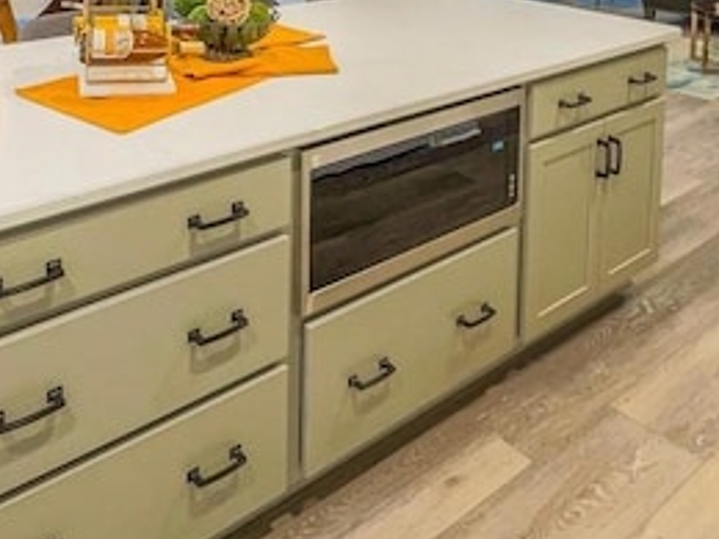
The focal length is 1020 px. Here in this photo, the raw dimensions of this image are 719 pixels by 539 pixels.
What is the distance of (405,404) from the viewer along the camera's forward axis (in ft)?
7.83

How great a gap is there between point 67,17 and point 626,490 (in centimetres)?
215

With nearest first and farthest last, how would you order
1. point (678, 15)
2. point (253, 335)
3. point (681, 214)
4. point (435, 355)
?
point (253, 335) < point (435, 355) < point (681, 214) < point (678, 15)

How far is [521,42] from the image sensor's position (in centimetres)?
283

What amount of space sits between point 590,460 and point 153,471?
1184 millimetres

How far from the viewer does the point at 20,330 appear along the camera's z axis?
5.01 feet

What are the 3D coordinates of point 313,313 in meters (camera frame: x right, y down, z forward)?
(-0.10, 0.09, 2.07)

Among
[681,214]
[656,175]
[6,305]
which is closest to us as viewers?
[6,305]

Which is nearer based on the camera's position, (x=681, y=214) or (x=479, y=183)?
(x=479, y=183)

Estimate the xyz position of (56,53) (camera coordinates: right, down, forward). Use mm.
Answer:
(-755, -537, 2455)

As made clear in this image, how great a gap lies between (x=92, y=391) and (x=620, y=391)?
5.50 ft

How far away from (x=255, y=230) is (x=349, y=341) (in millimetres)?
406

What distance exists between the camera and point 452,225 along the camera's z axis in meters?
2.40

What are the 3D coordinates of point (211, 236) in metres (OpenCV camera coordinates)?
(-0.26, -0.06, 1.79)

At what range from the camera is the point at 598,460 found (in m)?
2.56

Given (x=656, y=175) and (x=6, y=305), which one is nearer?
(x=6, y=305)

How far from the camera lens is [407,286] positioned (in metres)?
2.30

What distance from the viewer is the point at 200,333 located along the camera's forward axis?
1812 mm

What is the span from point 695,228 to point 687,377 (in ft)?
4.27

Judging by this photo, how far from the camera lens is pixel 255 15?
242 cm

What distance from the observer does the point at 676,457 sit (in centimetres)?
260

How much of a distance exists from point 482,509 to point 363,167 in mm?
816
